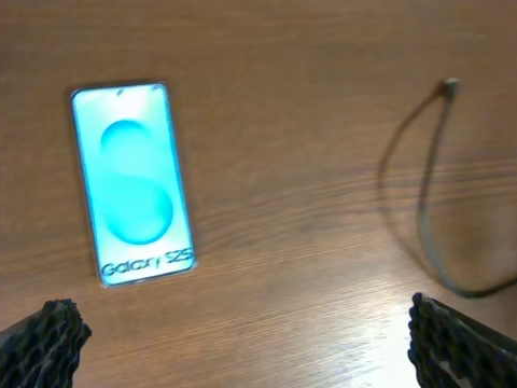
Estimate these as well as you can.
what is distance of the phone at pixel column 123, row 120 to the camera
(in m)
approx. 0.267m
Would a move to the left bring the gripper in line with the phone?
yes
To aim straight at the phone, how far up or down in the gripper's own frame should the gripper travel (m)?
up 0.006m
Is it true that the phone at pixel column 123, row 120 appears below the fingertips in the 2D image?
no
